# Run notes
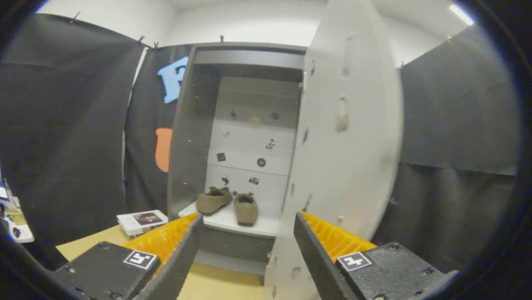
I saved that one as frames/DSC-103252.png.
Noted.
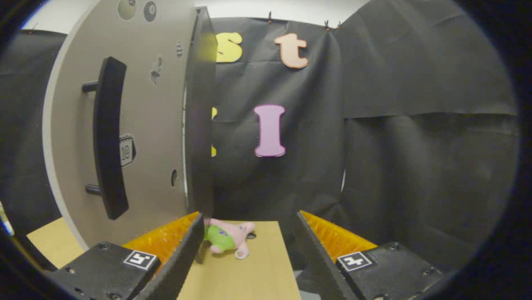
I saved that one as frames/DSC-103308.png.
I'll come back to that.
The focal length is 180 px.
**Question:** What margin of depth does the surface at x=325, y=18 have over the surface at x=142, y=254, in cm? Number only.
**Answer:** 75.8

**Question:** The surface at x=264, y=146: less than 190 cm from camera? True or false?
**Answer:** True

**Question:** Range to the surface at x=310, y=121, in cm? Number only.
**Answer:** 91.5

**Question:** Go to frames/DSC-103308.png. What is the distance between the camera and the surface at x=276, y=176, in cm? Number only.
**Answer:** 95.0

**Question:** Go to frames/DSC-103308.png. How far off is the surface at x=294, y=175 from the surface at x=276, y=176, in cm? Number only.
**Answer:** 10.2

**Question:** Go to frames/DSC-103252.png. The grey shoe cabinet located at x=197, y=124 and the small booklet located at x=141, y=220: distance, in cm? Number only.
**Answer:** 64.5

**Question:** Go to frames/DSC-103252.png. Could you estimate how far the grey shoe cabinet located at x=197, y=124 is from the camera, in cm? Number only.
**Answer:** 61.9

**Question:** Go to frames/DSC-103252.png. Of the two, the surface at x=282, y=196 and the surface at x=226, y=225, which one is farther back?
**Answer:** surface at x=282, y=196

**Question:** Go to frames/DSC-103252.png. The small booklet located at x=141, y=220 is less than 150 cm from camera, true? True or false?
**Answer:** True

